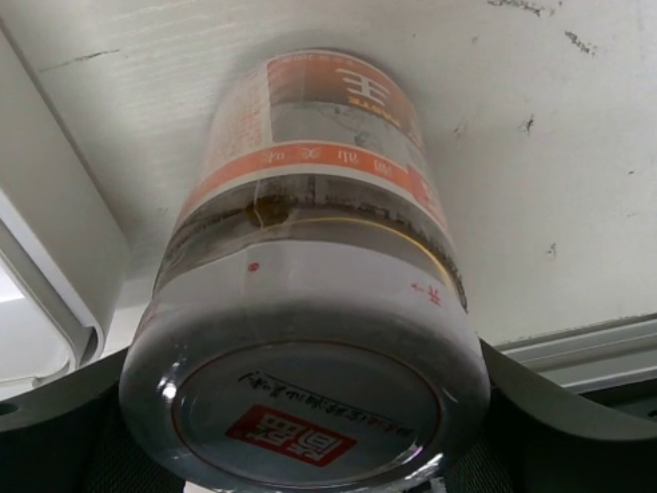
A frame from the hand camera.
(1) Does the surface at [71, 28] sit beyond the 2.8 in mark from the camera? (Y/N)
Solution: Y
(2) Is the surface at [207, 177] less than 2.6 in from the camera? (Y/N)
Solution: N
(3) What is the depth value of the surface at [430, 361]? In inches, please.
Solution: 3
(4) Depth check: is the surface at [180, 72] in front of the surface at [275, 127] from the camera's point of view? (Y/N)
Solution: N
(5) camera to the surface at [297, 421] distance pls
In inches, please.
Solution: 3
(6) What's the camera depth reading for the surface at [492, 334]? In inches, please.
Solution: 9
